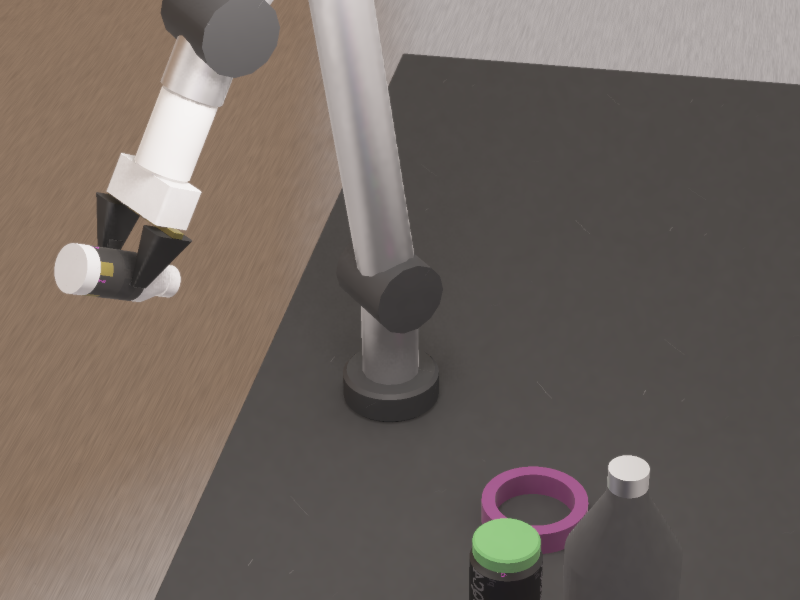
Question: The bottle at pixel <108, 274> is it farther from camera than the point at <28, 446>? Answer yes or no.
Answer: No.

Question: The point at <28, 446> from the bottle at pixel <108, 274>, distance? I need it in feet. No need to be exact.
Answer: 4

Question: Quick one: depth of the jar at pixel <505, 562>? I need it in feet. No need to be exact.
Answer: 5

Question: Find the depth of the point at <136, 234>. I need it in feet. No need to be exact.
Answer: 11

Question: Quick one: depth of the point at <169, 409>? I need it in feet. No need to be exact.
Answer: 10

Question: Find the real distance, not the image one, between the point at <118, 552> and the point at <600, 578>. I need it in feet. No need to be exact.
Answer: 5

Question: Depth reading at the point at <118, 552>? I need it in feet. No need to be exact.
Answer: 9

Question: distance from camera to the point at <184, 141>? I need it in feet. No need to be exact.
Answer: 5

